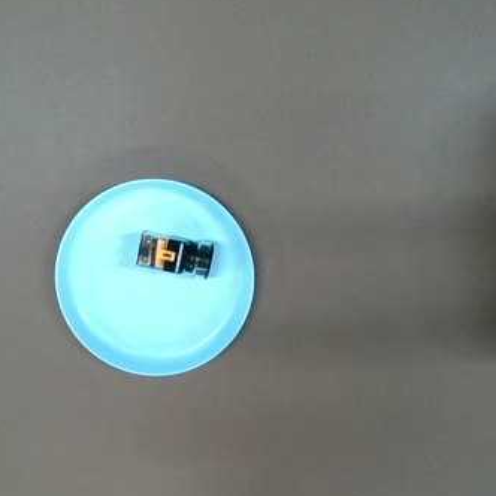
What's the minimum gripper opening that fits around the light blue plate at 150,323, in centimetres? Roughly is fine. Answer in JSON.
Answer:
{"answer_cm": 18}
